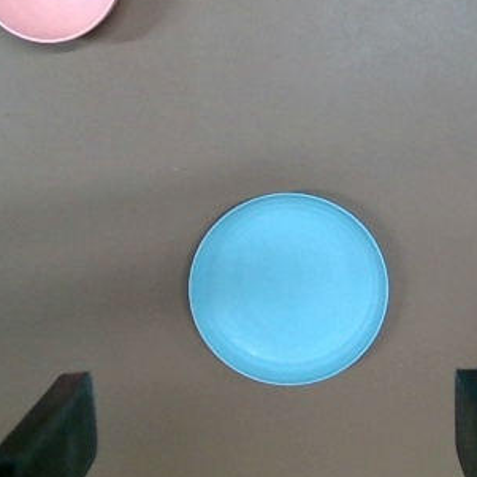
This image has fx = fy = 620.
**How wide should I open the fingers to get around the blue plate at (287, 287)?**
roughly 20.5 cm

